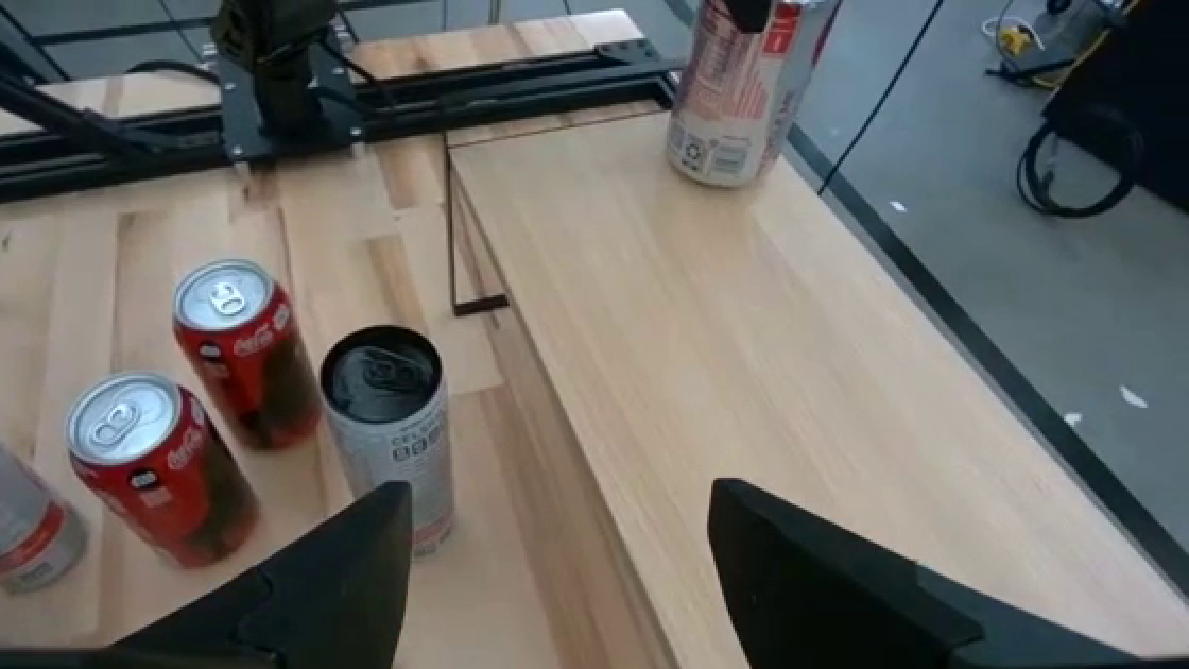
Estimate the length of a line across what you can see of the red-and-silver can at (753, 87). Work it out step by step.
True size ≈ 6.2 cm
Edges: (686, 69), (800, 101)
Size in pixels = √((800 - 686)² + (101 - 69)²) = 118 px
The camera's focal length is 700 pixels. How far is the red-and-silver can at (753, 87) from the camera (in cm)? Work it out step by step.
Depth = focal length · true size / size in pixels = 700 · 6.2 / 118 = 36.8 cm
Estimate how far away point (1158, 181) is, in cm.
193.3
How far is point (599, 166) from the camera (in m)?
0.417
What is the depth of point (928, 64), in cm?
238.4
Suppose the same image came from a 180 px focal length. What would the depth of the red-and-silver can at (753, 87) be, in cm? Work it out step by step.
Depth = focal length · true size / size in pixels = 180 · 6.2 / 118 = 9.5 cm
